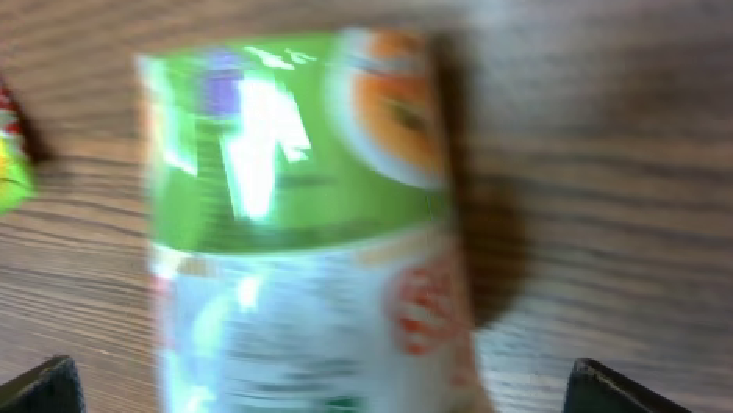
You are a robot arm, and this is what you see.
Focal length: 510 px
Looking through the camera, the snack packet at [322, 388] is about one hundred six millimetres away.
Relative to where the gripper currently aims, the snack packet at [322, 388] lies one millimetre to the right and nine millimetres down.
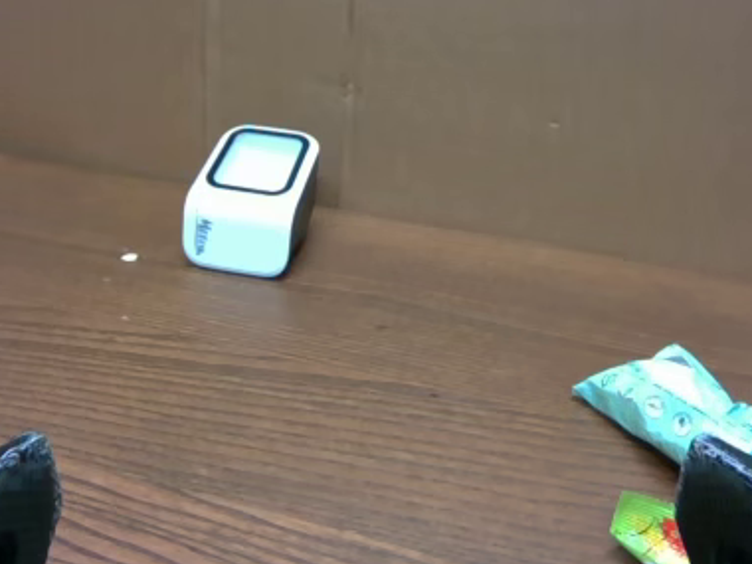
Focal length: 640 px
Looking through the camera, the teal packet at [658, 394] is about three hundred sixty millimetres away.
